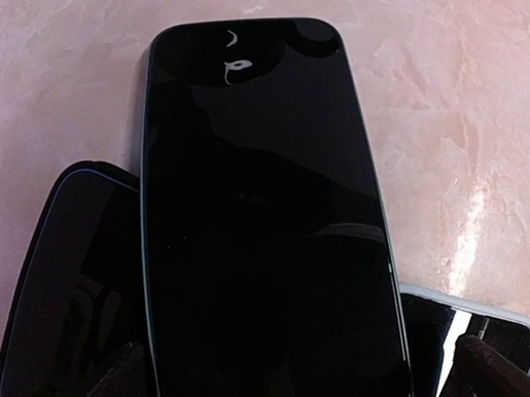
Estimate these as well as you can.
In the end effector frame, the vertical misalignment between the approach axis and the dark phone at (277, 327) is 1.2 centimetres up.
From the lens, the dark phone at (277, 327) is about 9.2 centimetres away.
